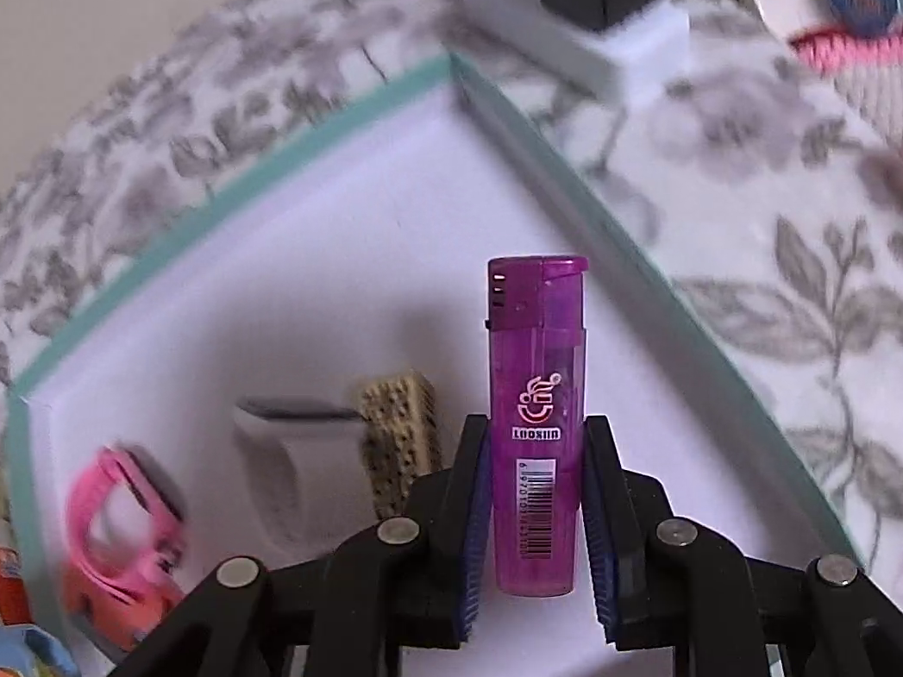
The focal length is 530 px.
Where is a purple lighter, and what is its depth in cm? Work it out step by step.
Position in the image: (536, 426)
Edges: (492, 425), (582, 426)
Size in pixels = √((582 - 492)² + (426 - 425)²) = 90 px
Physical size ≈ 1.9 cm
Depth = focal length · physical size / size in pixels = 530 · 1.9 / 90 = 11.2 cm
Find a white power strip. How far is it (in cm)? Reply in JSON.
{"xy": [564, 38], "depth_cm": 19.9}
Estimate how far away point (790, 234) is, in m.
0.170
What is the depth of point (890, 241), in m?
0.161
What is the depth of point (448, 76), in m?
0.205
